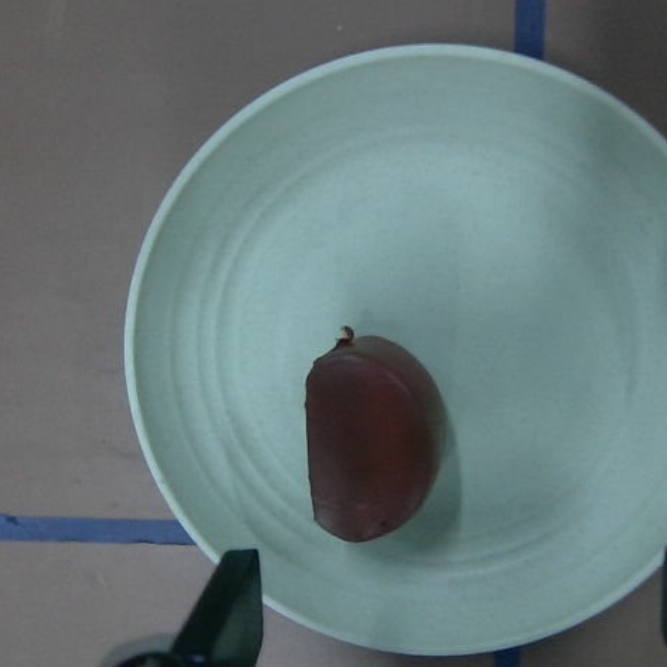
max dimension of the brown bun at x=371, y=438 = 6.3 centimeters
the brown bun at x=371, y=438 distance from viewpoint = 19.7 centimeters
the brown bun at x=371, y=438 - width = 4.2 centimeters
